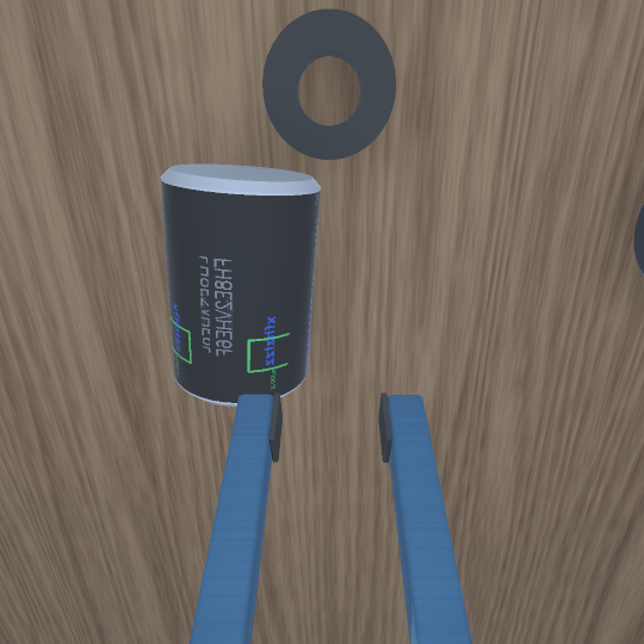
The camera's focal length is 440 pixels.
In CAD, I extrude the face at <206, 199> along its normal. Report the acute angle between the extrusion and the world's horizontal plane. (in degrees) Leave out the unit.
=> 77
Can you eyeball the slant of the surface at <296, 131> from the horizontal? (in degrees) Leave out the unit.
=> 0
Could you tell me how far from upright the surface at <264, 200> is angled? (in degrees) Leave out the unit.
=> 68
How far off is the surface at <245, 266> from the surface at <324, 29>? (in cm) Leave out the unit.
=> 11.5
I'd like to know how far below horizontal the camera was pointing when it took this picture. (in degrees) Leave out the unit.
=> 66
